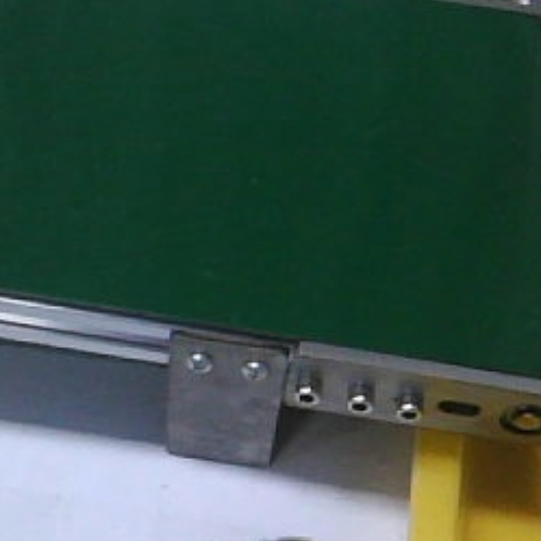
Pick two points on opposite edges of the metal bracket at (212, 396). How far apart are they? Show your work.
True size: about 3.2 cm
Edges: (169, 390), (278, 407)
Size in pixels = sqrt((278 - 169)^2 + (407 - 390)^2) = 110 px
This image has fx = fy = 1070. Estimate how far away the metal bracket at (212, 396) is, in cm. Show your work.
Depth = focal length * true size / size in pixels = 1070 * 3.2 / 110 = 31.1 cm
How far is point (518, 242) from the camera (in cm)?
31.4
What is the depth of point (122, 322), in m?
0.289
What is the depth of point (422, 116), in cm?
33.8
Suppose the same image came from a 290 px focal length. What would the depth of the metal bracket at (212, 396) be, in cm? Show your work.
Depth = focal length * true size / size in pixels = 290 * 3.2 / 110 = 8.4 cm
